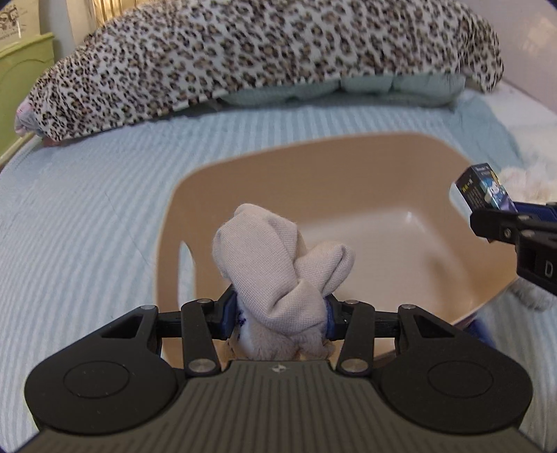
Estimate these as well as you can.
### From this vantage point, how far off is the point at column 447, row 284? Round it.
24 cm.

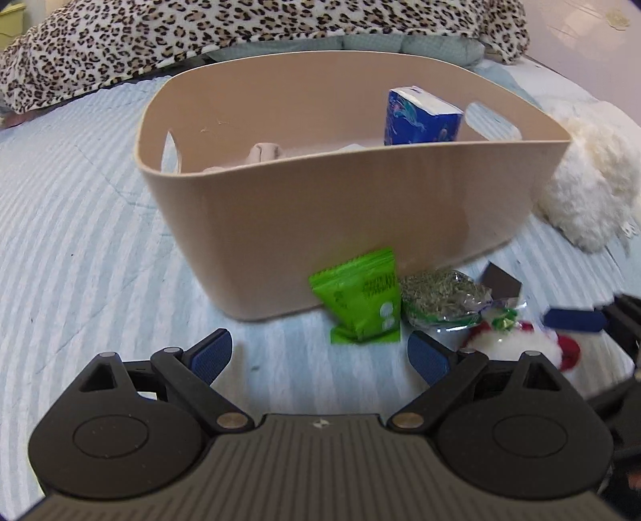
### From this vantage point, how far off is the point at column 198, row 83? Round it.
21 cm.

